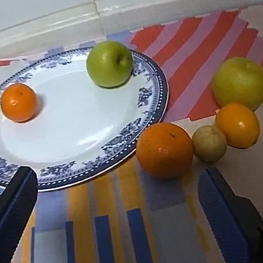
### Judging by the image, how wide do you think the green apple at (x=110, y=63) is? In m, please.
I'd say 0.050 m.

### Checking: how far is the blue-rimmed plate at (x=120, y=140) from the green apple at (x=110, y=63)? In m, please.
Approximately 0.086 m.

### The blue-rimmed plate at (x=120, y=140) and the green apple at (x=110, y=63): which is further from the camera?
The green apple is farther.

